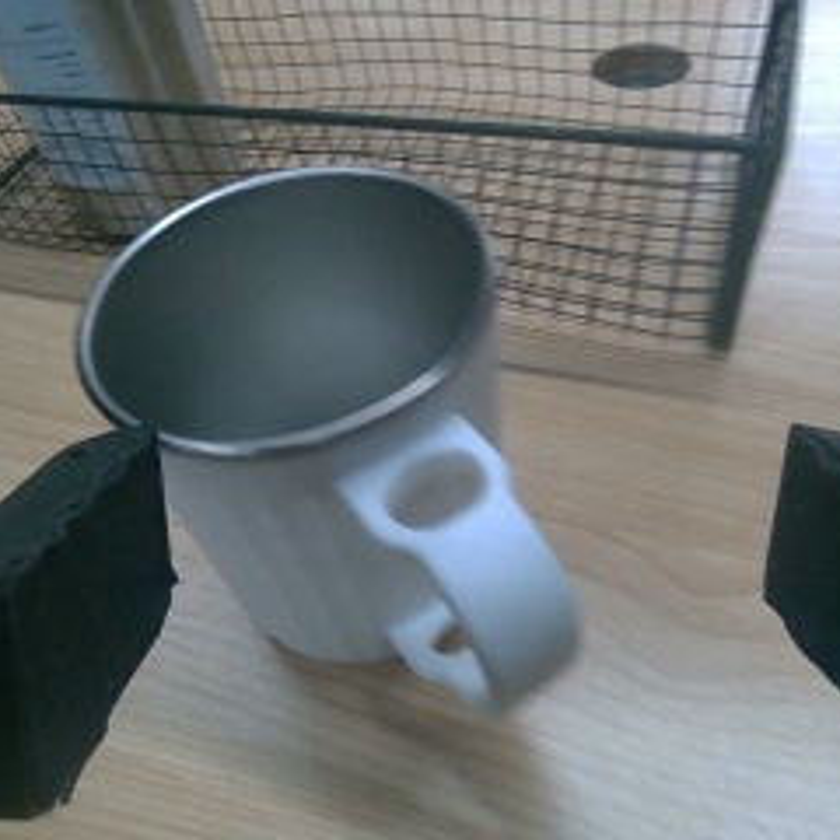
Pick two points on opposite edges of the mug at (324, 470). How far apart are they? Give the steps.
Real size: about 12.4 cm
Edges: (253, 176), (370, 659)
Apparent size = sqrt((370 - 253)^2 + (659 - 176)^2) = 497 px
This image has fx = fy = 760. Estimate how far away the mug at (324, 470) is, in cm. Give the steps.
Depth = focal length * real size / apparent size = 760 * 12.4 / 497 = 19.0 cm
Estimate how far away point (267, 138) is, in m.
0.399
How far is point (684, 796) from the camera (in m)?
0.176
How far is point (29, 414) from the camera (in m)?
0.290
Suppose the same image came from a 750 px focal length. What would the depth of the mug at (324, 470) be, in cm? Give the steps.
Depth = focal length * real size / apparent size = 750 * 12.4 / 497 = 18.7 cm
